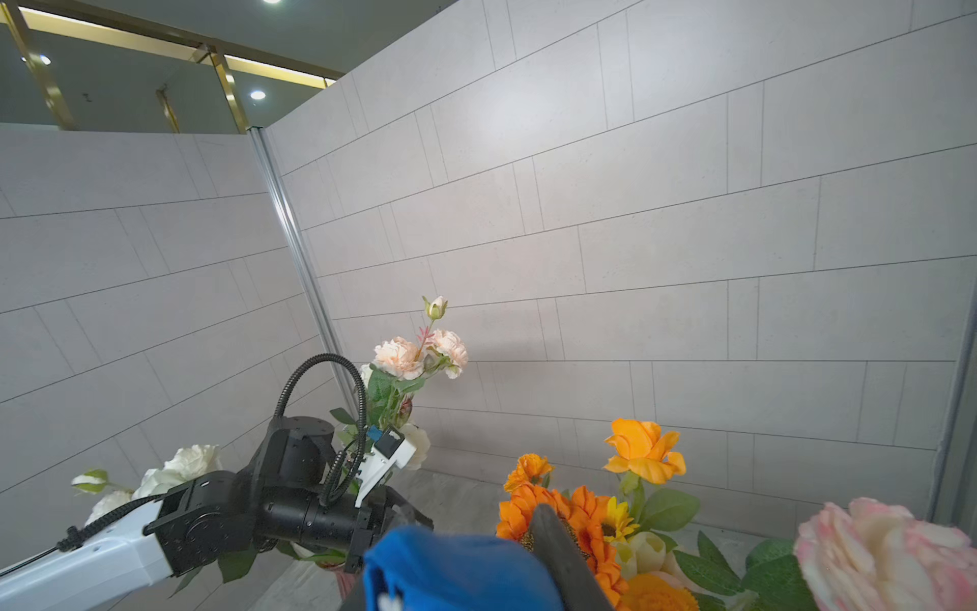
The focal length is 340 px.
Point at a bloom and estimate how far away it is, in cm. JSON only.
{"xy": [398, 359], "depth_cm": 48.2}
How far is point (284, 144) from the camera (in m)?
0.851
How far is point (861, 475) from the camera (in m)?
0.532
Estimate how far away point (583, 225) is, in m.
0.595
